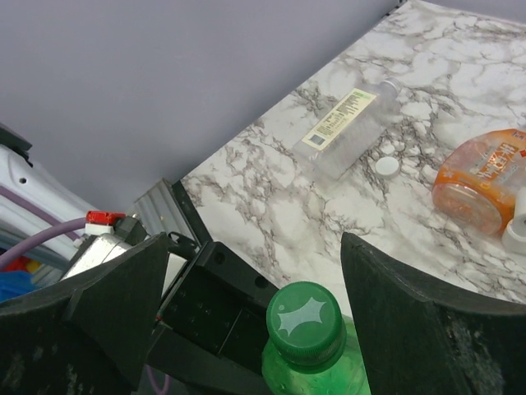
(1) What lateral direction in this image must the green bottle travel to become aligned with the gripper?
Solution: Left.
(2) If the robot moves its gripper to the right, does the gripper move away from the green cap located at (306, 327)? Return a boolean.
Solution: False
